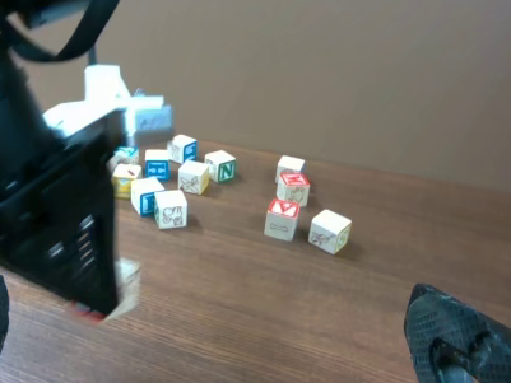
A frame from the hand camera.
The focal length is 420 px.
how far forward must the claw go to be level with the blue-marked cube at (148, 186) 33.5 centimetres forward.
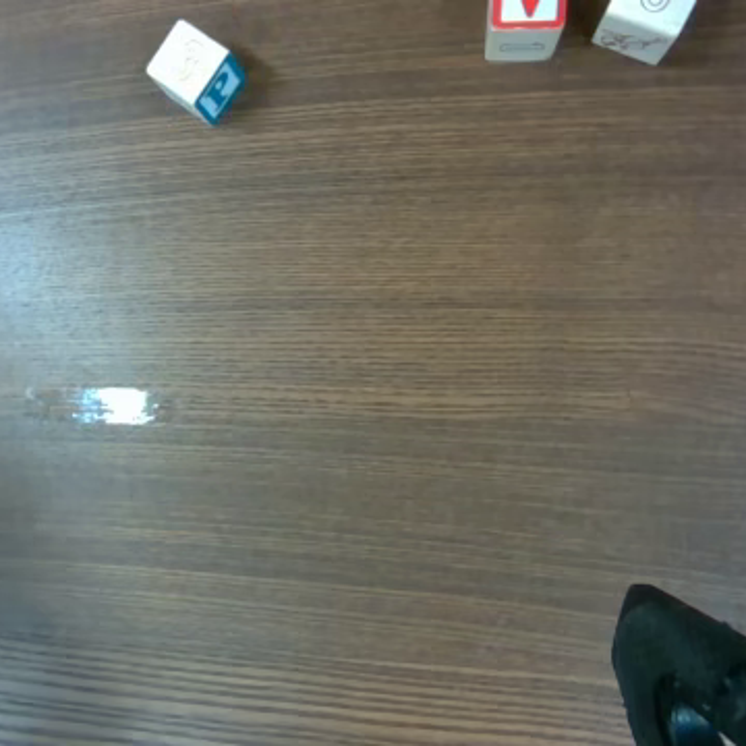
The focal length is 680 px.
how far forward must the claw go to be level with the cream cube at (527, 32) 25.1 centimetres forward.
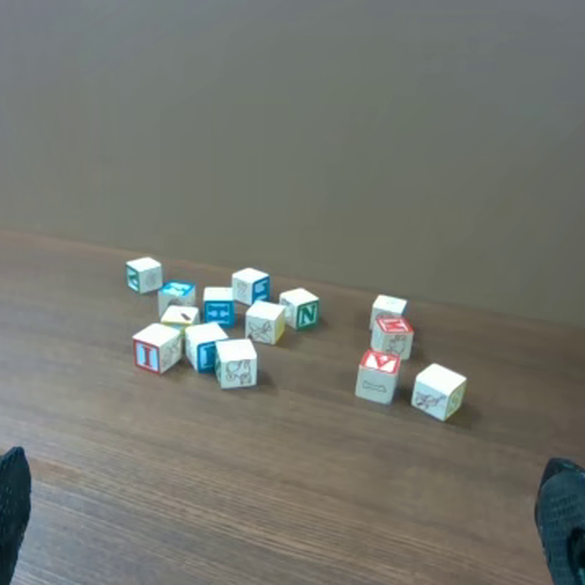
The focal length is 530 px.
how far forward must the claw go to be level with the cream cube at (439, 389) 27.4 centimetres forward.
